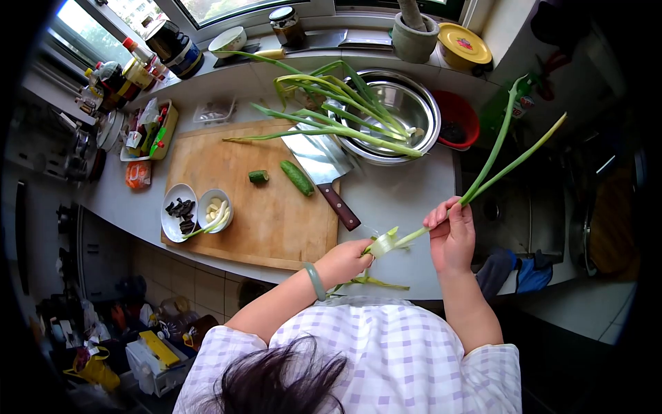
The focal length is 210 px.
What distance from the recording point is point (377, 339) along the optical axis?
22.4 cm

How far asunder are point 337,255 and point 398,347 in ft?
0.60

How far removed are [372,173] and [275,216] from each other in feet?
0.86

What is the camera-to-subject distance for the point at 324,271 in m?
0.33

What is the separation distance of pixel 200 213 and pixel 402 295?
559 millimetres

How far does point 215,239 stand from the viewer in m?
0.52

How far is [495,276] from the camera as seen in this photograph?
401 millimetres

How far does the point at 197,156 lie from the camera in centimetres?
58.1

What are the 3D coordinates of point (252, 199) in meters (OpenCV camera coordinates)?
(-0.189, 0.001, 0.529)

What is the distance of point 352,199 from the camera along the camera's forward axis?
515mm

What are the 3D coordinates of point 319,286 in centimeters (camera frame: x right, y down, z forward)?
(-0.9, 14.2, 32.5)

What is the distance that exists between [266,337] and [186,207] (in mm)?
452

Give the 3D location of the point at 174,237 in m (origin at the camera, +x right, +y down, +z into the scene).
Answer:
(-0.453, 0.116, 0.515)

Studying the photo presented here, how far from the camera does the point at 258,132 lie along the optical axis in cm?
54.9

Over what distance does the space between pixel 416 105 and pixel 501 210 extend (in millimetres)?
591

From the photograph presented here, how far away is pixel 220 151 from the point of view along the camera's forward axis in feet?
1.86

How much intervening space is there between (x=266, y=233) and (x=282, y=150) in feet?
0.70

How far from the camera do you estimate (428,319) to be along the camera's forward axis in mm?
245
